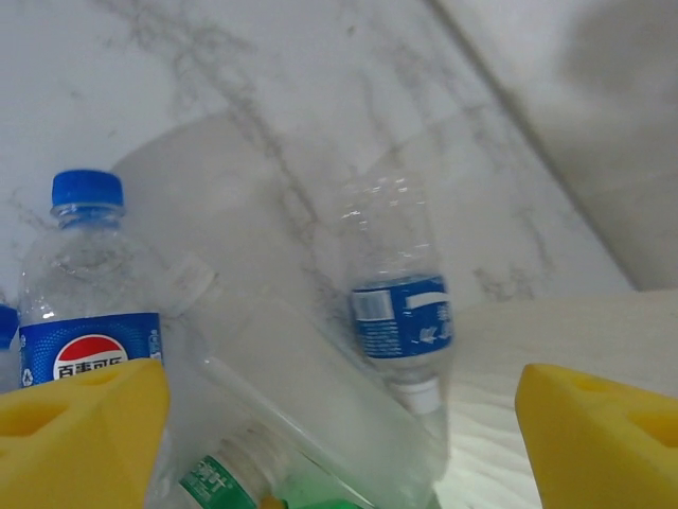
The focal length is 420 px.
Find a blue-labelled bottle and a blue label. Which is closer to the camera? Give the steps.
Blue-labelled bottle: at (400, 312), depth ≈ 25.5 cm
Blue label: at (61, 349), depth ≈ 16.2 cm
Compare the depths: 16.2 < 25.5
Closer: blue label
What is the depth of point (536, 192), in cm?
44.3
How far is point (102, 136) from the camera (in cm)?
22.6
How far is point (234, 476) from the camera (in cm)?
20.9
